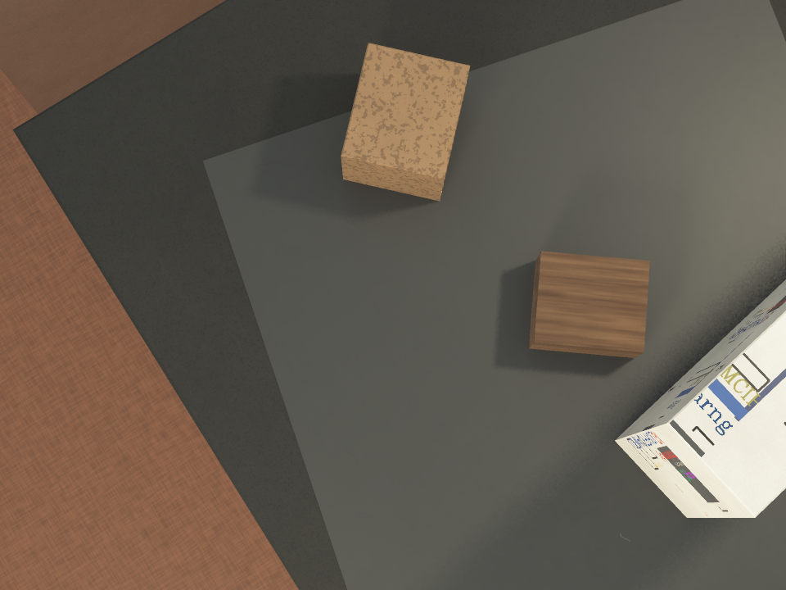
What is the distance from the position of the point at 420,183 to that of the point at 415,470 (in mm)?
166

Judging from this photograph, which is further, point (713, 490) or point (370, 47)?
point (370, 47)

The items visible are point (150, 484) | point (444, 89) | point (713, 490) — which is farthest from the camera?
point (150, 484)

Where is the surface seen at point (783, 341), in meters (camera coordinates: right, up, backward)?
(0.188, -0.022, -0.730)

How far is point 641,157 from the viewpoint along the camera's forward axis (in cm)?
90.8

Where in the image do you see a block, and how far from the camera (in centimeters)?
(589, 305), 86.4 centimeters

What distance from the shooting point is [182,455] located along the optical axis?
1798 mm

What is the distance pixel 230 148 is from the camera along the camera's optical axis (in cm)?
90.7

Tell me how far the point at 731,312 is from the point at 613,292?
0.264 feet

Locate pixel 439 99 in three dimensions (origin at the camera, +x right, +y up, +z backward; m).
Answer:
(0.026, 0.109, -0.850)

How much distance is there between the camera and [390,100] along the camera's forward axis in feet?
2.787

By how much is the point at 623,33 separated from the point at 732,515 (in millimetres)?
314

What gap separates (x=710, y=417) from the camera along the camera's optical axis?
2.376 ft

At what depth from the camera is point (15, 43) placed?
1330 millimetres

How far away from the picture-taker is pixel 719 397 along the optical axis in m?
0.726

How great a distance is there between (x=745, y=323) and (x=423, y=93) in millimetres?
223

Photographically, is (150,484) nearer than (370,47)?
No

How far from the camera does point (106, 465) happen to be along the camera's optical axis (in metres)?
1.795
